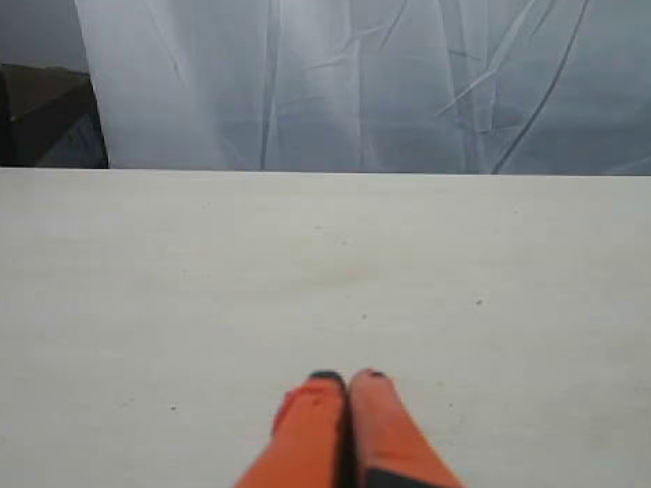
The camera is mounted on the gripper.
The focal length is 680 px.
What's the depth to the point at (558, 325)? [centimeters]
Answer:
47.0
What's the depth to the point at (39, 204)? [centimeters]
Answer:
65.4
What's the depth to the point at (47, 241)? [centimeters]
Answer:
58.8
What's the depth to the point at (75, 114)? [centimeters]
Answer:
94.4
